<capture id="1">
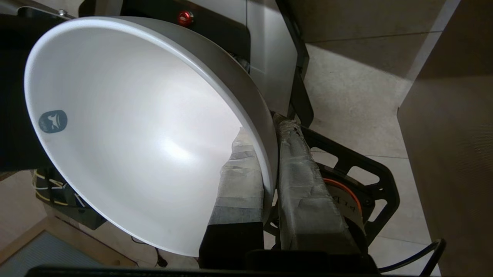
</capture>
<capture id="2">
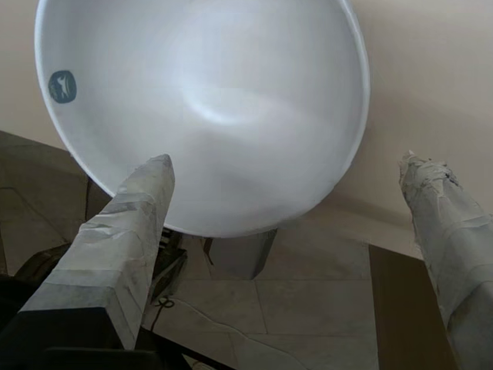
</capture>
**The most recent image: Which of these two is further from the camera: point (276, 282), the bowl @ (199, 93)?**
Farther: point (276, 282)

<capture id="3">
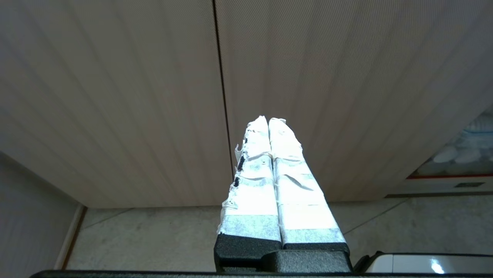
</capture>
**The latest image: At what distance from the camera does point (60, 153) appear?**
Its depth is about 0.450 m.

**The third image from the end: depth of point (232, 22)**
Depth: 0.437 m.

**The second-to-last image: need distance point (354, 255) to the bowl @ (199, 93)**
About 1.232 m.

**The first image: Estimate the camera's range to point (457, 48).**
It's roughly 0.409 m from the lens.

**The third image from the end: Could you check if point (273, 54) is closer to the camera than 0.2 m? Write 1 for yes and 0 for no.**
0

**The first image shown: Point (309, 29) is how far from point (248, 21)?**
I'd say 0.246 m.

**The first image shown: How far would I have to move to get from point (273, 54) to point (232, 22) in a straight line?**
Straight line: 0.093 m.

